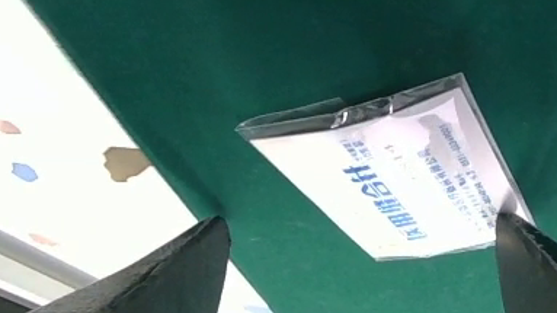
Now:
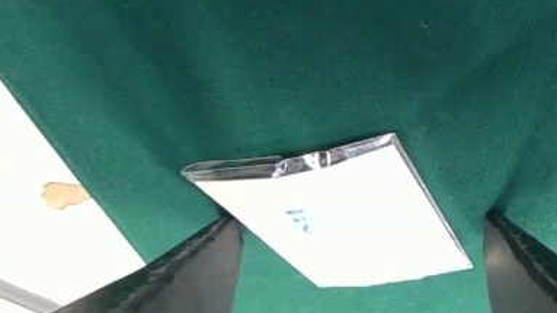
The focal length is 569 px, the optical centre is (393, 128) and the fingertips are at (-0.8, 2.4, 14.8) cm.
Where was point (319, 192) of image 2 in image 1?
[379, 146]
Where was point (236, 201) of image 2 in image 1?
[290, 161]
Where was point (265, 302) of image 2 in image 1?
[341, 284]
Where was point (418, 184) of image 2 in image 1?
[483, 132]
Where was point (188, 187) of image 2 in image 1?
[242, 141]
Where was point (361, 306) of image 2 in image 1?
[445, 285]
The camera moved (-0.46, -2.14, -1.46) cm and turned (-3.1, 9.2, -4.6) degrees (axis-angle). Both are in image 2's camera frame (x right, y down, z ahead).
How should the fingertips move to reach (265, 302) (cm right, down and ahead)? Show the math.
Match in image 1: (341, 284)
Lens distortion: small
Without the rotation = (341, 284) rotated by (3.1, -9.2, 4.6) degrees = (237, 247)
Disparity in y = 247 − 302 = -55 px
Pixels from centre = 247 − 128 = 119 px
Depth = (focal length × move down − pixels from centre × move ahead) ÷ disparity = (569 × (-2.14) − 119 × (-1.46)) ÷ (-55) = (-1217.66 − (-173.74)) ÷ (-55) = -1043.92 ÷ (-55) = 19.0 cm
Right of the camera = (x − centre x) × depth ÷ focal length = (265 − 393) × 19.0 ÷ 569 = -4.3 cm
Down from the camera = (y − centre y) × depth ÷ focal length = (302 − 128) × 19.0 ÷ 569 = 5.8 cm
Offset = (right, down, depth) − fingertips = (-4.3, 5.8, 19.0) − (-0.8, 2.4, 14.8) = (-3.5, 3.4, 4.2) cm
Between the fingers? no
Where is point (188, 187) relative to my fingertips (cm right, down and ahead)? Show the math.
Match in image 1: (242, 141)
Lens distortion: small
Without the rotation = (242, 141) rotated by (3.1, -9.2, 4.6) degrees = (139, 93)
Disparity in y = 93 − 187 = -94 px
Pixels from centre = 93 − 128 = -35 px
Depth = (focal length × move down − pixels from centre × move ahead) ÷ disparity = (569 × (-2.14) − (-35) × (-1.46)) ÷ (-94) = (-1217.66 − 51.1) ÷ (-94) = -1268.76 ÷ (-94) = 13.5 cm
Right of the camera = (x − centre x) × depth ÷ focal length = (188 − 393) × 13.5 ÷ 569 = -4.9 cm
Down from the camera = (y − centre y) × depth ÷ focal length = (187 − 128) × 13.5 ÷ 569 = 1.4 cm
Offset = (right, down, depth) − fingertips = (-4.9, 1.4, 13.5) − (-0.8, 2.4, 14.8) = (-4.1, -1.0, -1.3) cm
Between the fingers? maybe
